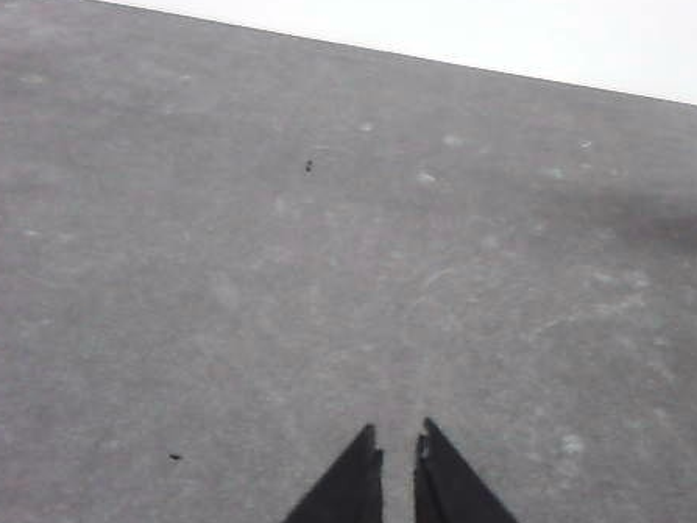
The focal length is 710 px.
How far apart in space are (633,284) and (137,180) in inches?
11.45

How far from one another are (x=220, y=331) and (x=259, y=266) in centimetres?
5.5

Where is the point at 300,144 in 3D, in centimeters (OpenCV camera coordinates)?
(-3.3, -8.1, 49.4)

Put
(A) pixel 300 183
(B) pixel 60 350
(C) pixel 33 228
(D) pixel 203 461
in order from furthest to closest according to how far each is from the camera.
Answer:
(A) pixel 300 183, (C) pixel 33 228, (B) pixel 60 350, (D) pixel 203 461

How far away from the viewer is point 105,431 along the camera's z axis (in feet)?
0.86

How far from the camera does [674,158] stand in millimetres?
562

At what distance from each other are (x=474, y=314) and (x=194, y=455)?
15.6 centimetres

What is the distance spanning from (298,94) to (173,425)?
364mm

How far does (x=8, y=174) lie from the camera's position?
410 mm

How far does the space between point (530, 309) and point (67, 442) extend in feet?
0.73

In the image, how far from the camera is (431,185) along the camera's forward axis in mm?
467

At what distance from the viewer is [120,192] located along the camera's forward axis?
408 millimetres

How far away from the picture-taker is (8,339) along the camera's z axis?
29.8cm

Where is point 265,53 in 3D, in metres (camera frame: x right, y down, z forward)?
(-0.074, -0.187, 0.651)

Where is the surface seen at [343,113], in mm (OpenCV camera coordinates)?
(-3, -115, 554)

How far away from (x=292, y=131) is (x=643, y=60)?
382mm

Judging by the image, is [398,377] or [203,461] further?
[398,377]

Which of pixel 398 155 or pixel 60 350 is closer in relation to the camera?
pixel 60 350

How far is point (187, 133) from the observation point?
485 mm

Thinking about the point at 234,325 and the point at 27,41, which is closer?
the point at 234,325

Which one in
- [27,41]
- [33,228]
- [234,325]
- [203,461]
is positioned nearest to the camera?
[203,461]

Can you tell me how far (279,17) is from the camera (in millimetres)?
703

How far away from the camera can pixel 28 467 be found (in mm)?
246
